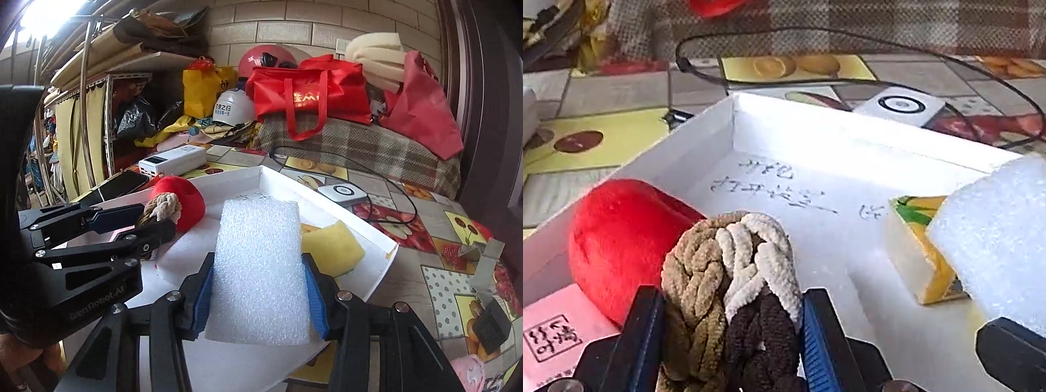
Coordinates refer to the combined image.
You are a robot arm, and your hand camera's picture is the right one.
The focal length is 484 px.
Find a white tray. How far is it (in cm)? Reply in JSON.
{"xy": [815, 130], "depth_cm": 29.5}
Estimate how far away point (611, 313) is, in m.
0.158
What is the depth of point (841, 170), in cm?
29.4
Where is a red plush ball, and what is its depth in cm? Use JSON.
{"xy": [619, 240], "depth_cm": 15.5}
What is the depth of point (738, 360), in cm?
10.8
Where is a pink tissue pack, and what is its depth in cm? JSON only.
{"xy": [540, 342], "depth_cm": 15.0}
